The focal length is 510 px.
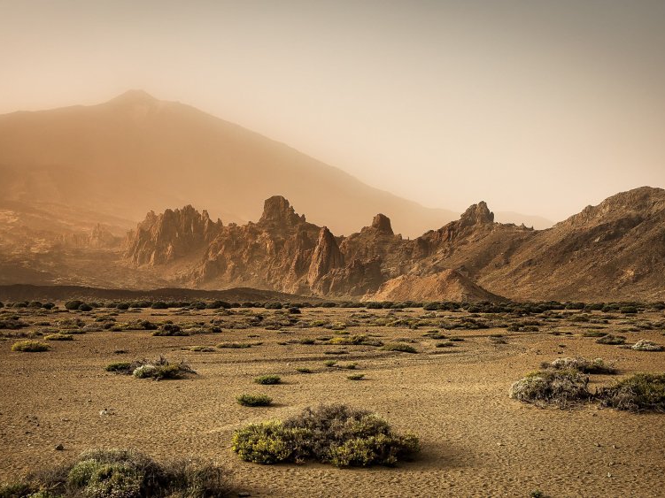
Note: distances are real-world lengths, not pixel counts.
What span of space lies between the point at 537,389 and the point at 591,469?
5.56 meters

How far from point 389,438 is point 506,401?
6.83 meters

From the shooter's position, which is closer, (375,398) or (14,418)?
(14,418)

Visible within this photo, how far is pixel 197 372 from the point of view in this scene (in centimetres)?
2037

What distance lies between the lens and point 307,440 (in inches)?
401

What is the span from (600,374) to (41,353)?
25.5 metres

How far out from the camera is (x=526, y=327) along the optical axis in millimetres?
42094

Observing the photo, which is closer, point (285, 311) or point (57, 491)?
point (57, 491)

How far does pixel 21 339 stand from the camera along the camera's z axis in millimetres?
30660

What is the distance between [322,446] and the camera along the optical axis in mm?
10129

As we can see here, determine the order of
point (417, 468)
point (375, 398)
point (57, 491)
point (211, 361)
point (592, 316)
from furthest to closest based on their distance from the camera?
point (592, 316) → point (211, 361) → point (375, 398) → point (417, 468) → point (57, 491)

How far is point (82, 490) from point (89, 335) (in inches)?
1154

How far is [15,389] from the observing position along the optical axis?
53.5 feet

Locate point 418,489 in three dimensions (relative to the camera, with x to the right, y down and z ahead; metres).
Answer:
(1.43, 4.03, 8.55)

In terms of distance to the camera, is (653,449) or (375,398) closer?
(653,449)

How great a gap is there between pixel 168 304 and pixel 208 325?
117 ft

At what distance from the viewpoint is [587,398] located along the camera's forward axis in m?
14.9

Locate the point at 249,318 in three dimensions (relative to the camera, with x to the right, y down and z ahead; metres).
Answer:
(-8.15, 6.87, 49.30)

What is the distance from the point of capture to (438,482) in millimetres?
8873

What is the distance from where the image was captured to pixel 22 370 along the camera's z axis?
2012cm

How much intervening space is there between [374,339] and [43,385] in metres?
20.9

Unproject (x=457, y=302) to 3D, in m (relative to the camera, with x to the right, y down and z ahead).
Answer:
(19.16, 8.39, 79.19)

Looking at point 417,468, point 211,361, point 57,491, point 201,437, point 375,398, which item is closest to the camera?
point 57,491
